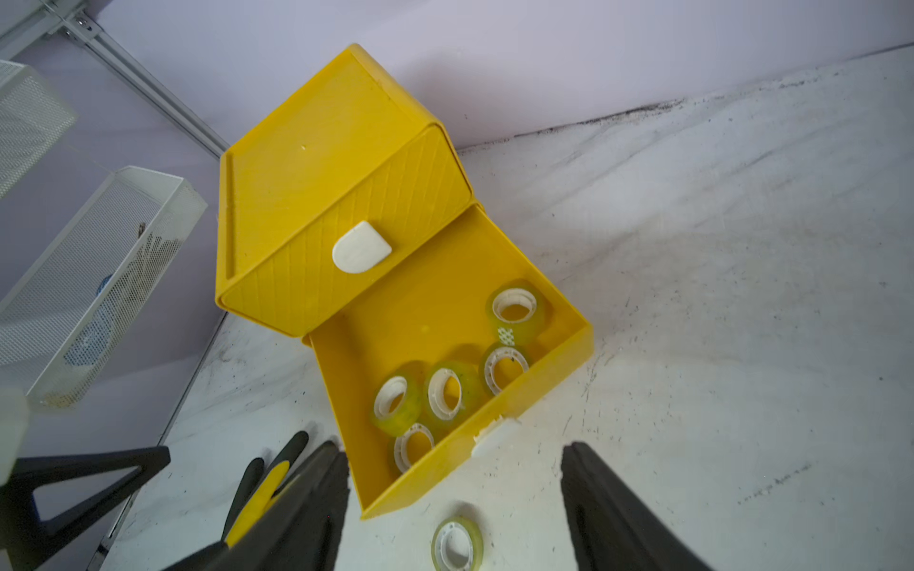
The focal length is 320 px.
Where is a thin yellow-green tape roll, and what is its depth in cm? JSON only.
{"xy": [458, 538], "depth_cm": 28.8}
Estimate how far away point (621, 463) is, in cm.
26.6
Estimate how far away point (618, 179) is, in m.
0.392
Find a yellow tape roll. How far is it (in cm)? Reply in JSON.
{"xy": [392, 419], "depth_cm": 25.0}
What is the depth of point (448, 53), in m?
0.418
